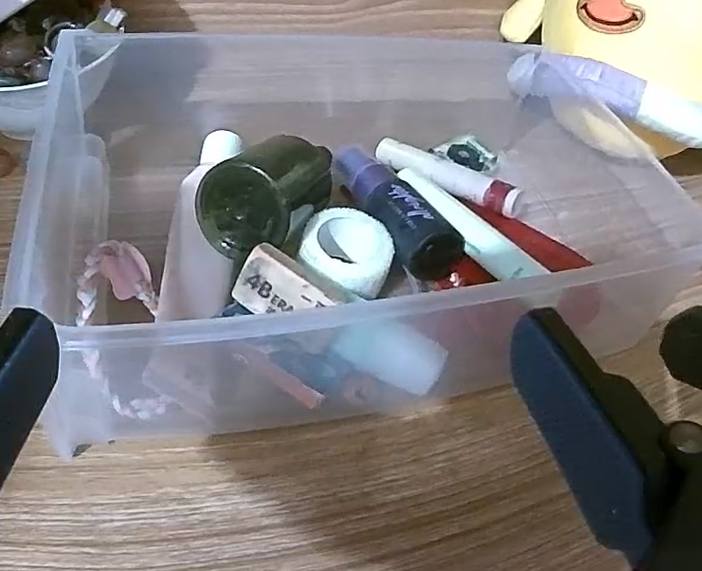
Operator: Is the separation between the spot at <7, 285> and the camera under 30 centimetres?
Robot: Yep.
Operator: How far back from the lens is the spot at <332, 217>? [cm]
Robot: 24.0 centimetres, roughly.
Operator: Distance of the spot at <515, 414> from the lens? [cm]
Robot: 23.0 centimetres or so.
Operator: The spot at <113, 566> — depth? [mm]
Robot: Somewhere near 162 millimetres.
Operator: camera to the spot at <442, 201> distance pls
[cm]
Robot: The spot at <442, 201> sits about 25.9 centimetres away.
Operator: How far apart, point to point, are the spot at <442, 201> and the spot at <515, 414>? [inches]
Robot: 3.9 inches or so.
